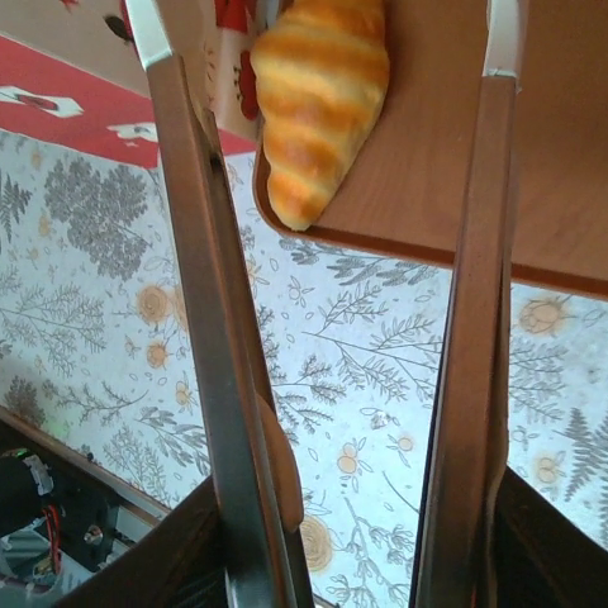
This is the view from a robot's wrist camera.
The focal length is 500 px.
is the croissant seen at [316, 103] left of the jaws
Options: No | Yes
Yes
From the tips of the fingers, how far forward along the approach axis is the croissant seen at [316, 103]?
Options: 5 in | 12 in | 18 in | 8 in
8 in
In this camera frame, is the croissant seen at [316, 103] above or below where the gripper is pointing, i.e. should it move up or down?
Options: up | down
up
